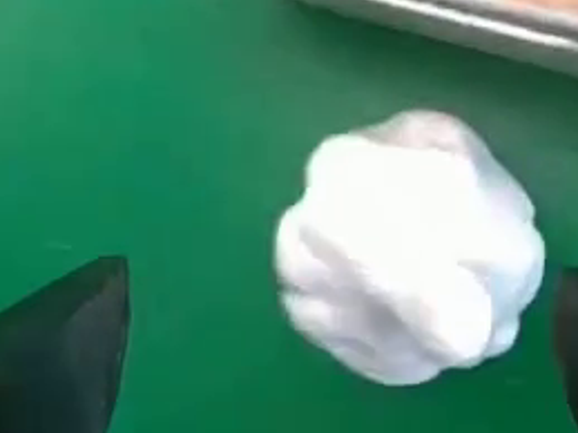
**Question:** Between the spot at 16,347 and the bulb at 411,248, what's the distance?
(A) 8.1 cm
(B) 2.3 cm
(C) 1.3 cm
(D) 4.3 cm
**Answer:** (A)

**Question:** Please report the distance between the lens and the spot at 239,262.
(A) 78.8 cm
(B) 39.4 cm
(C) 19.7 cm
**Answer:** (C)

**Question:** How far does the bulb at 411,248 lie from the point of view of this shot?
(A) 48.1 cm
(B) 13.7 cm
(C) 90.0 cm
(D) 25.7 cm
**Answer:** (B)

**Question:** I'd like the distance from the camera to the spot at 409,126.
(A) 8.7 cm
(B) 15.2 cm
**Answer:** (B)

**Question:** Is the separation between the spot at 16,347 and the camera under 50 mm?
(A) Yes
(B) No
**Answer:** (B)

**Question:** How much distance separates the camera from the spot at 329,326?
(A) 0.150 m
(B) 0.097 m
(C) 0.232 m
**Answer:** (A)

